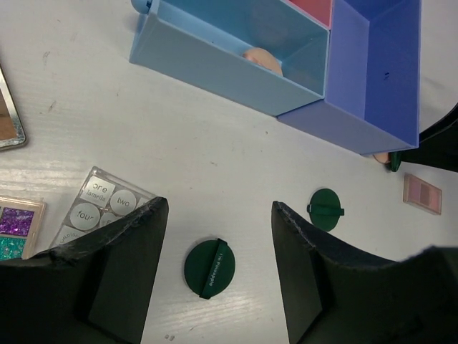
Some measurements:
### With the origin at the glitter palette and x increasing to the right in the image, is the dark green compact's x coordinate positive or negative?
positive

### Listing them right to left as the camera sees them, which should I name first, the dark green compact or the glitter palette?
the dark green compact

